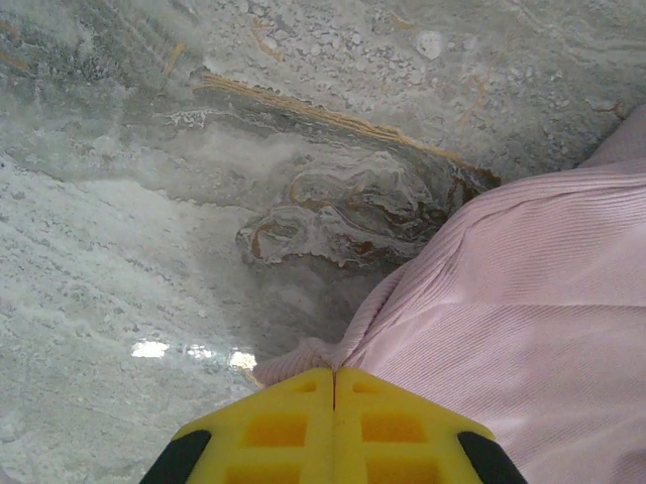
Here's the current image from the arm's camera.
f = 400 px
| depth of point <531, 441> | 0.199 metres |
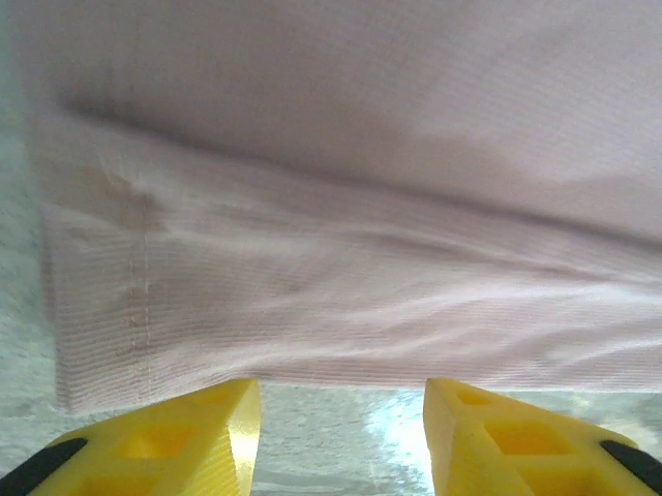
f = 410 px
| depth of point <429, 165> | 0.092 metres |
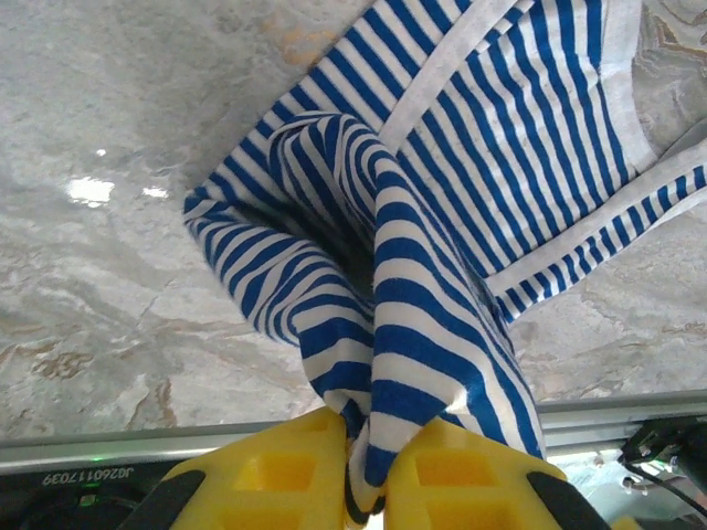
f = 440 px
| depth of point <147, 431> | 0.246 metres |
